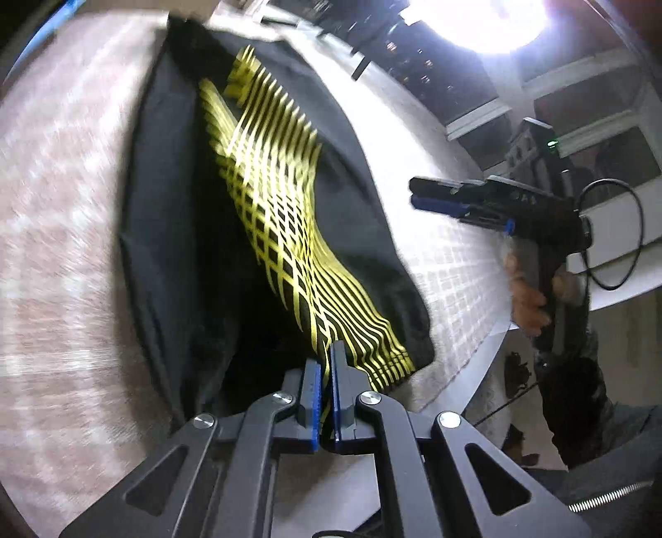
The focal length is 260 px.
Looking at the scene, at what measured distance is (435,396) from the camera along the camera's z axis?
274 mm

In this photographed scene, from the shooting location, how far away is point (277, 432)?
6.6 centimetres

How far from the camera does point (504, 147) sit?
0.945 meters

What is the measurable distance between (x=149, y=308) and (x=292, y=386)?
0.082 m

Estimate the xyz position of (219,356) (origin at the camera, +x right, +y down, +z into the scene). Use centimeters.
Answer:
(-5.5, 3.8, 11.6)

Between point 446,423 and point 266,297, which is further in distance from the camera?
point 266,297

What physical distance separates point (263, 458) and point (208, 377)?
0.071 meters

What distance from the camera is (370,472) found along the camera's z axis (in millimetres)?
182

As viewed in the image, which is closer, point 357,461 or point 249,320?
point 249,320

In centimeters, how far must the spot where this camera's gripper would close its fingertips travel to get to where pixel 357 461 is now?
13.1

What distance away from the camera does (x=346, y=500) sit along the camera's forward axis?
15.7cm

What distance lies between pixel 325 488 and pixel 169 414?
130 millimetres

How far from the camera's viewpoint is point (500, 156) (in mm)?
1050

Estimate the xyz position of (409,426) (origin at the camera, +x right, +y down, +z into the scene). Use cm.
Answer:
(2.4, 4.3, 6.4)

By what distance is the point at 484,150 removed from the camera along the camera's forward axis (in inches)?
38.57

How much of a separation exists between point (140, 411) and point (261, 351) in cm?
8.0

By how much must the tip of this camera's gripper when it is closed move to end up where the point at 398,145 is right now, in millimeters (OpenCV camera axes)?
(137, -299, 308)

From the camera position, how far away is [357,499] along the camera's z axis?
6.45 inches

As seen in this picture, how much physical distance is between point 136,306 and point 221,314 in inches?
1.85

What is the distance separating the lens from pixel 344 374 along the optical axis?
3.67 inches

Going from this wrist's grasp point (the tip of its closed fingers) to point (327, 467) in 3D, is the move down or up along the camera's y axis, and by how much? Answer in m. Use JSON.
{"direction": "down", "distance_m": 0.109}

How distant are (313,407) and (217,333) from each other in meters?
0.071

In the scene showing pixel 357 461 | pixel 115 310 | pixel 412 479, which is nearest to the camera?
pixel 412 479

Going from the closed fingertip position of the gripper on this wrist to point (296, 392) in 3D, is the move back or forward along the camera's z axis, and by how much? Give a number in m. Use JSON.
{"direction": "back", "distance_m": 0.046}

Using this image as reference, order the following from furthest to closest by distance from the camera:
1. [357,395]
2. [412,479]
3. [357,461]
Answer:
[357,461] > [357,395] > [412,479]

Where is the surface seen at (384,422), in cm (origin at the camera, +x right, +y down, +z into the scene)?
(1.7, 4.2, 6.6)

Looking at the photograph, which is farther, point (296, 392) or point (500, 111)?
point (500, 111)
